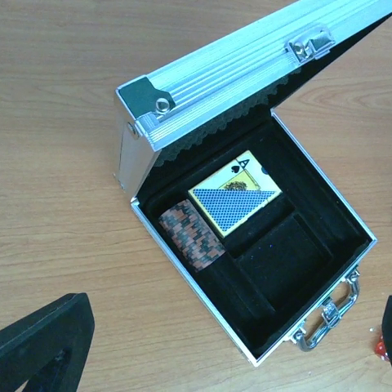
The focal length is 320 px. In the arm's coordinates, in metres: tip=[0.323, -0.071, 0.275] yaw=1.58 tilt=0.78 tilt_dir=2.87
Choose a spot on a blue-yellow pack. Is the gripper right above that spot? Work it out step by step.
Blue-yellow pack: pixel (234, 194)
Where the gripper would land: (172, 304)
Error right in the image ≈ 0.061 m
Error up in the image ≈ 0.119 m
Image right, in the arm's axes = (cos(yaw), sin(yaw)) = (cos(1.58), sin(1.58)) = (-0.009, 1.000)
Image up, in the arm's axes = (-sin(yaw), cos(yaw)) = (-1.000, -0.009)
Move = error right × image right + error up × image up = 0.061 × (-0.009, 1.000) + 0.119 × (-1.000, -0.009) = (-0.120, 0.060) m
New position = tip + move = (0.323, -0.071) + (-0.120, 0.060) = (0.203, -0.011) m
Length of the move = √((-0.120)² + 0.060²) = 0.134 m
Lined up (within 0.02 m)? 0.134 ≥ 0.02, so no
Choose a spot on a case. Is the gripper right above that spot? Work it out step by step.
Case: pixel (288, 253)
Where the gripper would land: (172, 304)
Error right in the image ≈ 0.127 m
Error up in the image ≈ 0.056 m
Image right, in the arm's axes = (cos(yaw), sin(yaw)) = (cos(1.58), sin(1.58)) = (-0.009, 1.000)
Image up, in the arm's axes = (-sin(yaw), cos(yaw)) = (-1.000, -0.009)
Move = error right × image right + error up × image up = 0.127 × (-0.009, 1.000) + 0.056 × (-1.000, -0.009) = (-0.057, 0.126) m
New position = tip + move = (0.323, -0.071) + (-0.057, 0.126) = (0.266, 0.055) m
Length of the move = √((-0.057)² + 0.126²) = 0.138 m
Lined up (within 0.02 m)? 0.138 ≥ 0.02, so no
